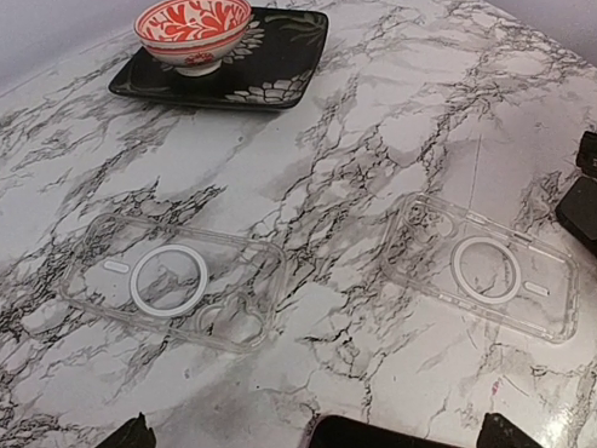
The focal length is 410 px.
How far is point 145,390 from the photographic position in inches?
8.68

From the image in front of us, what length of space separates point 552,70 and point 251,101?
0.400 metres

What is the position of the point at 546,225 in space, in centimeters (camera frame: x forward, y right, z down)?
(29.5, 20.5, 0.1)

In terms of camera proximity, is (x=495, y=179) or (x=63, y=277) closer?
(x=63, y=277)

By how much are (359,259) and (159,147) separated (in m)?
0.196

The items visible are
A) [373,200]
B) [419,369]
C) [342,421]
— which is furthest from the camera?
[373,200]

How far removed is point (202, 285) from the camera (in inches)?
10.32

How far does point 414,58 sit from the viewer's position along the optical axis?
1.412ft

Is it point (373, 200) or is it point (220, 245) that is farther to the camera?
point (373, 200)

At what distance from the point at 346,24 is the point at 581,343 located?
43.6 centimetres

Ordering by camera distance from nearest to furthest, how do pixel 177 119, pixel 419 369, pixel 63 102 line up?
pixel 419 369
pixel 177 119
pixel 63 102

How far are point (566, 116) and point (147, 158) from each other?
44.0 cm

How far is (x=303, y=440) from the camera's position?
20.7cm

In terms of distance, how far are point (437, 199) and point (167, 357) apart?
0.228 m

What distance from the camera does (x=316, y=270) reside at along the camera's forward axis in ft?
0.887

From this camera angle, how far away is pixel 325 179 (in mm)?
318

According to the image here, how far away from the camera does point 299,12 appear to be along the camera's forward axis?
17.16 inches

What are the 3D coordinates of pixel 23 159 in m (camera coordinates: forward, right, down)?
(0.334, -0.268, -0.064)

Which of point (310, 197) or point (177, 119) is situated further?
point (177, 119)

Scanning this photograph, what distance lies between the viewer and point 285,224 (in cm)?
29.2

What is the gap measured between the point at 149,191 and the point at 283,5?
35.0 cm

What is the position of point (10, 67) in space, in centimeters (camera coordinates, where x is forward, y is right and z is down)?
(41.1, -37.1, -20.2)

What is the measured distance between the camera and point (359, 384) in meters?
0.226
